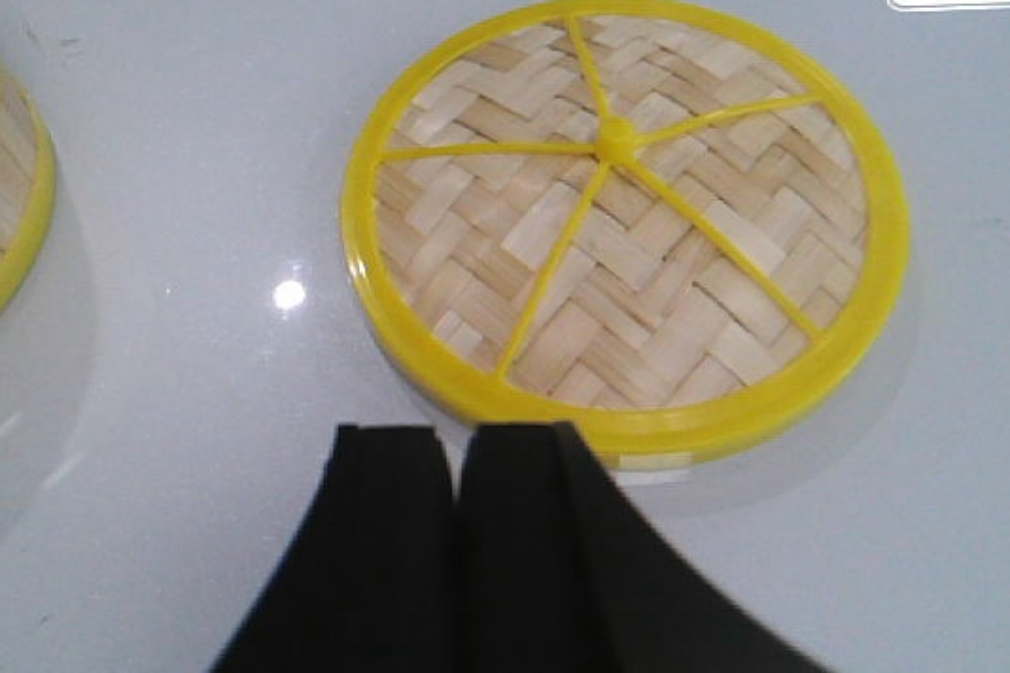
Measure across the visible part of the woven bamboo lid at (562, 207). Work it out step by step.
True span ≈ 21.2 cm
Edges: (359, 147), (892, 305)
Span in the image = √((892 - 359)² + (305 - 147)²) = 556 px
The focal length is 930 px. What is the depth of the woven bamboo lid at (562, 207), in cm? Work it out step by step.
Depth = focal length × true span / span in the image = 930 × 21.2 / 556 = 35.5 cm
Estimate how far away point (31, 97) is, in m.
0.441
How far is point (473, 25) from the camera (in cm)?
42.6
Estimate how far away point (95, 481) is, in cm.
34.1
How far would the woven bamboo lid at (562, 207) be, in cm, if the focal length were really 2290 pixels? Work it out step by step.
Depth = focal length × true span / span in the image = 2290 × 21.2 / 556 = 87.3 cm
